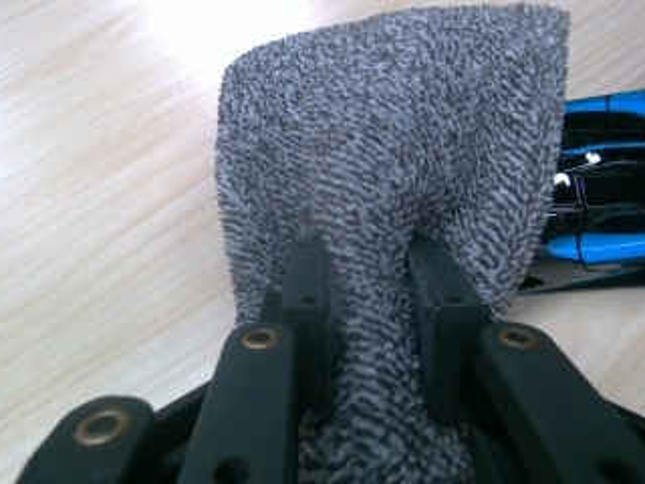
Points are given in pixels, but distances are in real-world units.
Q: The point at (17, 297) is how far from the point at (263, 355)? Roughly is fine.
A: approx. 0.15 m
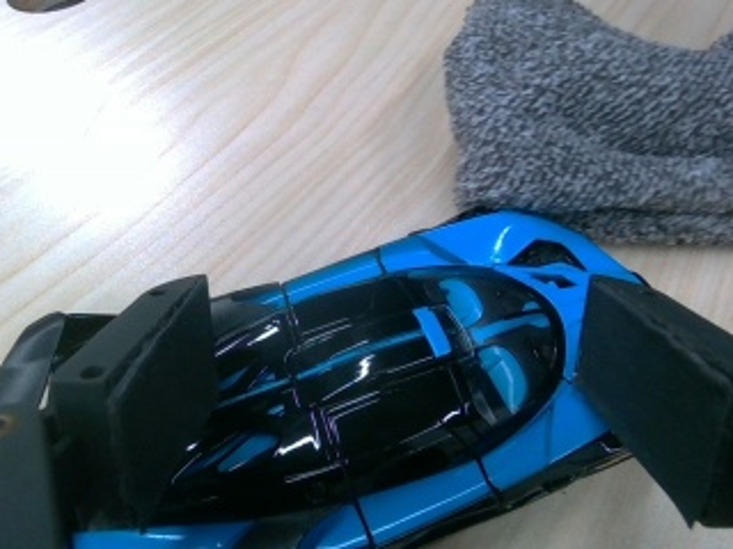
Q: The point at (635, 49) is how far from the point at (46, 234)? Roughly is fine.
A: approx. 0.19 m
